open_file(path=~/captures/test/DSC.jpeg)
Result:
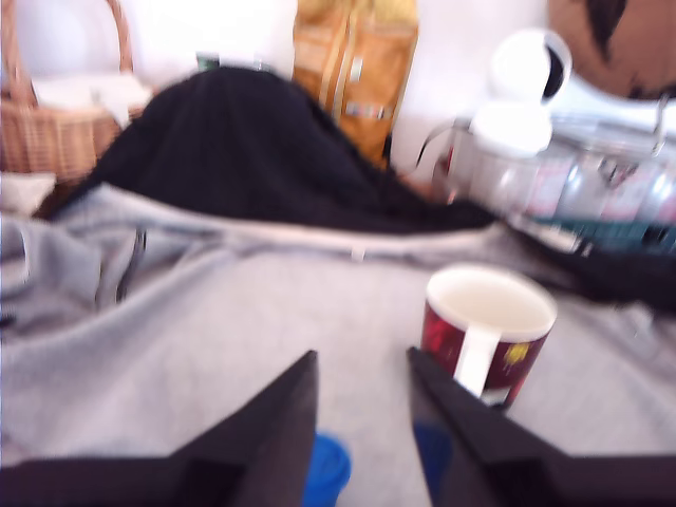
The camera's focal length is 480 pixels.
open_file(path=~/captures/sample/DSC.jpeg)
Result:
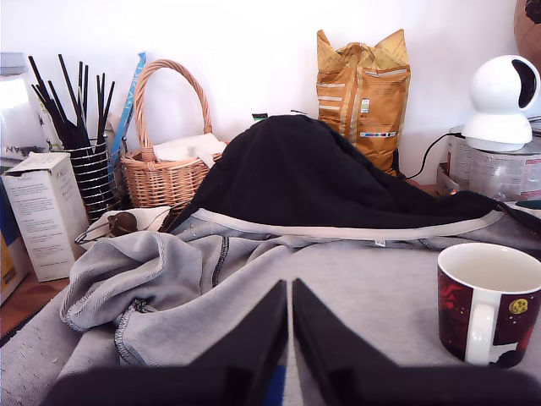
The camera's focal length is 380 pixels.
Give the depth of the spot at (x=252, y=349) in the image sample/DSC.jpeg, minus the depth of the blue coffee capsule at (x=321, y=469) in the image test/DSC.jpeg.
-156mm
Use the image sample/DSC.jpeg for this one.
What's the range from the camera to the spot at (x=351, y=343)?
approximately 87mm
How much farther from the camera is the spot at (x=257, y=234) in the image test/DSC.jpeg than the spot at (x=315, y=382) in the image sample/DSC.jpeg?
411mm
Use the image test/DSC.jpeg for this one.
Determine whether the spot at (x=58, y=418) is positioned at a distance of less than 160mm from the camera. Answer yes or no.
no
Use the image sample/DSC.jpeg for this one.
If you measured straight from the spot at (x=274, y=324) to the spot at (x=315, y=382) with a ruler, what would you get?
approximately 18mm
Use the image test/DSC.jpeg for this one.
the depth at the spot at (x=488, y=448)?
approximately 80mm
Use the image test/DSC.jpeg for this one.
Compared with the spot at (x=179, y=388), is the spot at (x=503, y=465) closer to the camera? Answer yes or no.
yes
